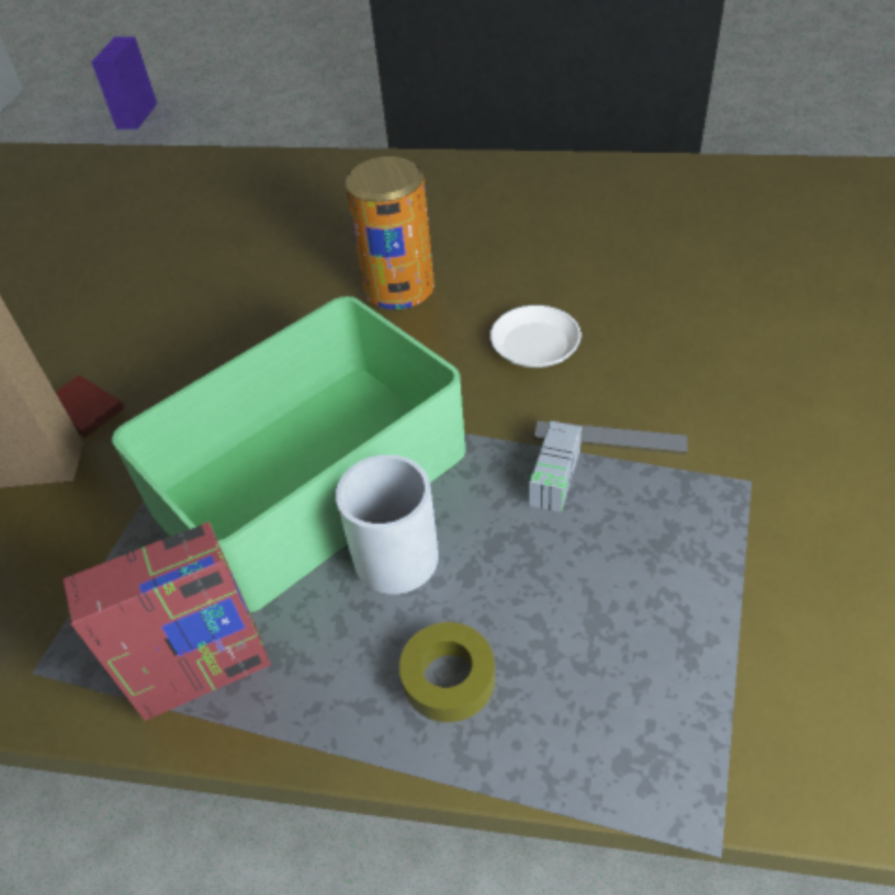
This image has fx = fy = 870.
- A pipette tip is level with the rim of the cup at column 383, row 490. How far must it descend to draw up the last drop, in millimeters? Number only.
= 70
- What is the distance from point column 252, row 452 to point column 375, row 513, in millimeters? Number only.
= 134
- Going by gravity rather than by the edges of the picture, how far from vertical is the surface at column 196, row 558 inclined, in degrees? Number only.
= 90
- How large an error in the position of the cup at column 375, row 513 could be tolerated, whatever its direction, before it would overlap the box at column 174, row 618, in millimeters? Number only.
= 76
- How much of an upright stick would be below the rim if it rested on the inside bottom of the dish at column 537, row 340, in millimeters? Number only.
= 11
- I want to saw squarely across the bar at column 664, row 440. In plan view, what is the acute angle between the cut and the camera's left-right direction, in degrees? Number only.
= 74
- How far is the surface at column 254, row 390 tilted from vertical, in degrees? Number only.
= 0
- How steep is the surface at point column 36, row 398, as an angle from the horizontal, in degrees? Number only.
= 90
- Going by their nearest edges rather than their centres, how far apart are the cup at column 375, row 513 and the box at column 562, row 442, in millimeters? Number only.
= 75
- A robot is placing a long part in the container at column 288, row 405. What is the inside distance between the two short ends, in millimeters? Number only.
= 208
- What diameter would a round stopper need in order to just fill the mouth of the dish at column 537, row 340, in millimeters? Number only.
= 74
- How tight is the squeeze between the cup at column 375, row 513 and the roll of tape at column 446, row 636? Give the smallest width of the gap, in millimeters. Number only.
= 41
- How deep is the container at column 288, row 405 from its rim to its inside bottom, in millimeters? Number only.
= 77
